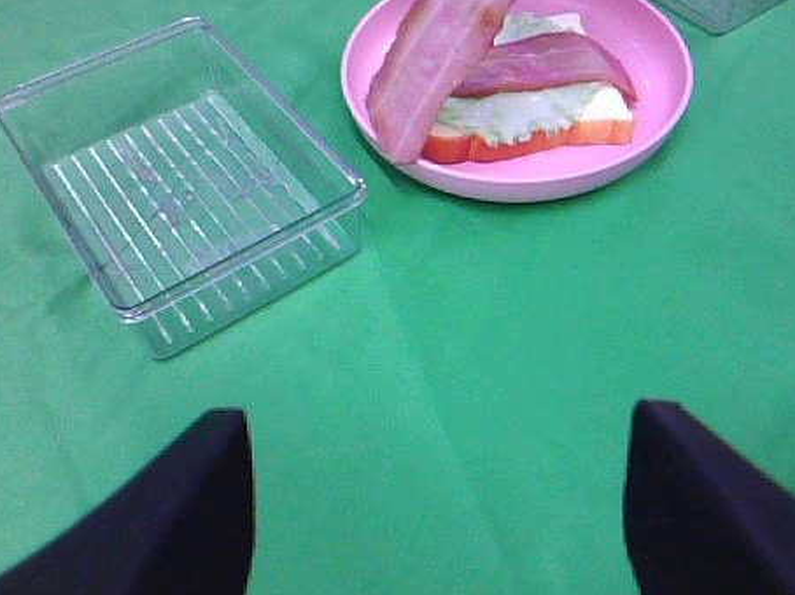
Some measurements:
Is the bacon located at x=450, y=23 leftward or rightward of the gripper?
Right
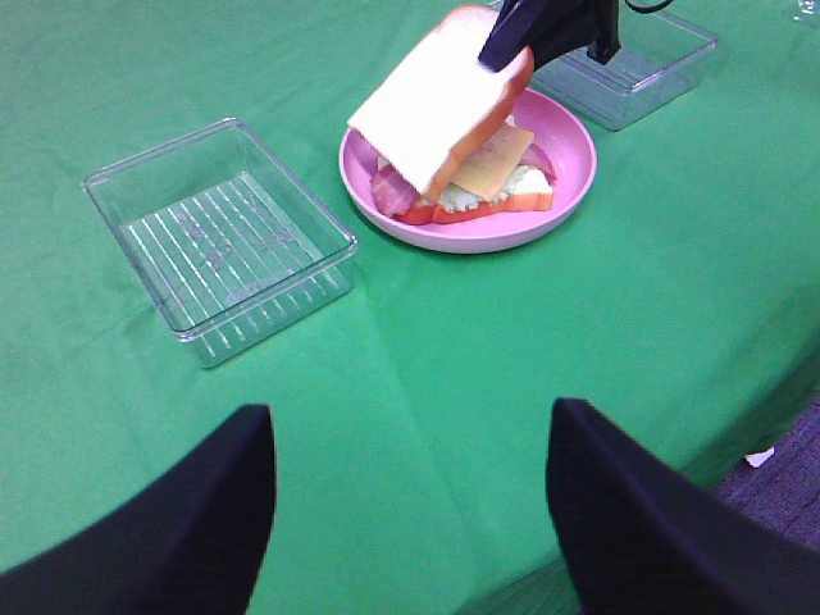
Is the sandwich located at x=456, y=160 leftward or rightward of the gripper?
Right
